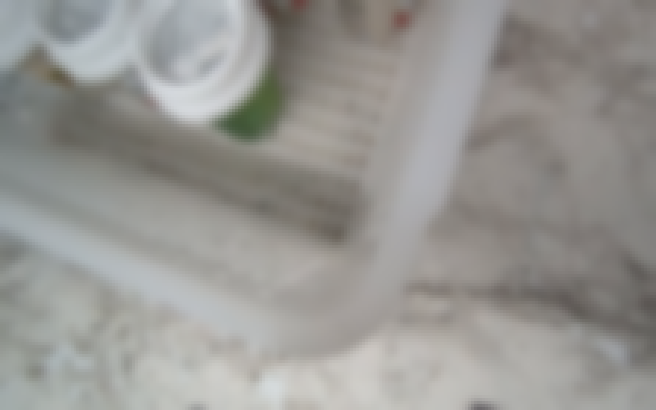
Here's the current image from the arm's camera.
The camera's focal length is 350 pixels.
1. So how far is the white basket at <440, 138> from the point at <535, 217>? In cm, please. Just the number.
12.5
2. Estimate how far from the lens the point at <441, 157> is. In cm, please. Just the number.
12.7
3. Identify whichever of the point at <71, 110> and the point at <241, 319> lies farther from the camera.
point at <71, 110>
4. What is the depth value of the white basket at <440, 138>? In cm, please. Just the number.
12.9
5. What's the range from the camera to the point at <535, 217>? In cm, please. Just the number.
21.4
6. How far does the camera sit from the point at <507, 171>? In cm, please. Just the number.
22.2
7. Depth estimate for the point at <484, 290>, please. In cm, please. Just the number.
21.1
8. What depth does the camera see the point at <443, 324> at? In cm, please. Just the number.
21.2
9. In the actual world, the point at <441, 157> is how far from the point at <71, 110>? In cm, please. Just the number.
30.8
